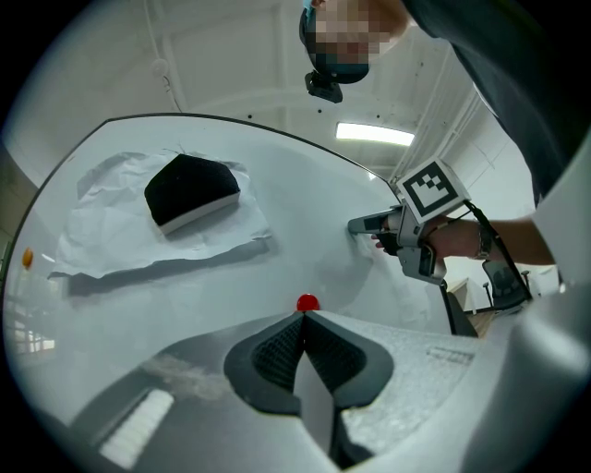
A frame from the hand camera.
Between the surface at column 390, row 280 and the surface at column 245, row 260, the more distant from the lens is the surface at column 390, row 280.
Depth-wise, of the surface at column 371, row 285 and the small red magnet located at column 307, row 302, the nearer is the small red magnet located at column 307, row 302.
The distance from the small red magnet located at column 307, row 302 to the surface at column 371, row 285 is 0.138m.
